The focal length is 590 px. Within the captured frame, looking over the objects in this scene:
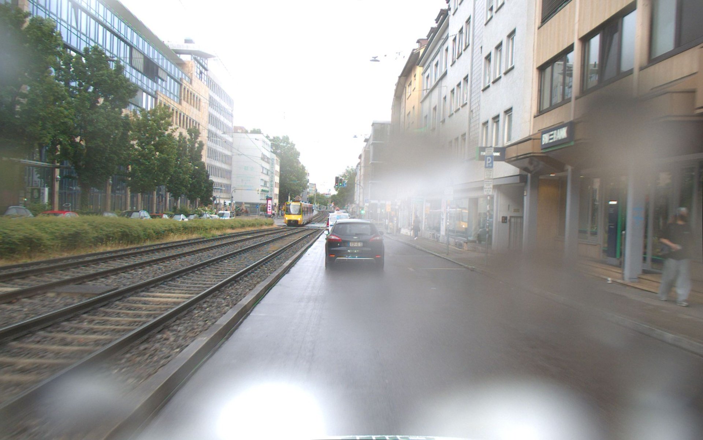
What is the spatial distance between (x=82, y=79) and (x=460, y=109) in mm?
24125

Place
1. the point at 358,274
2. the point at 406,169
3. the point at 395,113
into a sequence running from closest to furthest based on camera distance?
the point at 358,274, the point at 406,169, the point at 395,113

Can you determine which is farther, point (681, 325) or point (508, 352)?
point (681, 325)

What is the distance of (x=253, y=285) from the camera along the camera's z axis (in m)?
12.9

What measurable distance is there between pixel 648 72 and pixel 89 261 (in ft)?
49.1

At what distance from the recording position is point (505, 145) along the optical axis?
2306 centimetres

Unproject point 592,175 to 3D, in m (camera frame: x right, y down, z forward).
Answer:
(7.11, -1.18, 17.81)

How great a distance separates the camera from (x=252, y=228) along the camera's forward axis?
55400mm

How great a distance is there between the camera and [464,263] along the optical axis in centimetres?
2058

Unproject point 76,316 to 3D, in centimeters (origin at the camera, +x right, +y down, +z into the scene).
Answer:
(-414, 141, 872)

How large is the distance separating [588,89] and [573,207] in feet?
10.3

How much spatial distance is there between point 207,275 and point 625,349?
11210mm

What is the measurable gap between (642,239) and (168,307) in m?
10.2

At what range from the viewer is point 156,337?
7.42 meters

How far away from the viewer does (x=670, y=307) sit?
9887 mm

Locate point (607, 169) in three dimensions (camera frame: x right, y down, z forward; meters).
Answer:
(7.17, -1.26, 16.90)

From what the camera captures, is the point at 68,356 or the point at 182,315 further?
the point at 182,315

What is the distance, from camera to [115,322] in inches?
338

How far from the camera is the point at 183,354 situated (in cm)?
600

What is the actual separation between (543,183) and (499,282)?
6.74 metres

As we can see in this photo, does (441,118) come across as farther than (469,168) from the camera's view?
Yes

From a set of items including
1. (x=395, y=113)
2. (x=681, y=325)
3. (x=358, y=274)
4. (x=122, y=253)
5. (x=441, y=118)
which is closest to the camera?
(x=681, y=325)

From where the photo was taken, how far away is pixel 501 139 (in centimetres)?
2327
